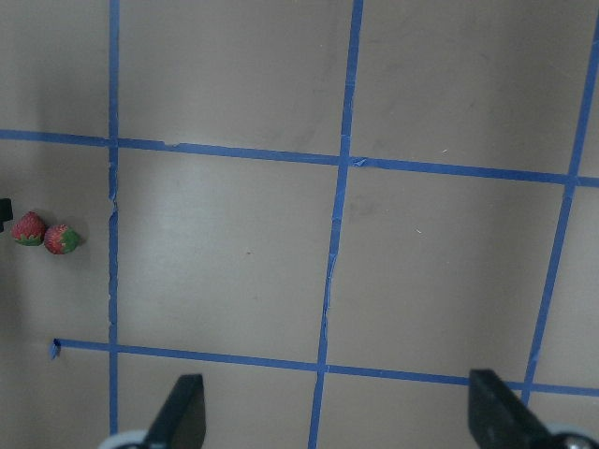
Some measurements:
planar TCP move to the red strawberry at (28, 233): 303 millimetres to the left, 19 millimetres up
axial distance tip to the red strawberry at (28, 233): 297 millimetres
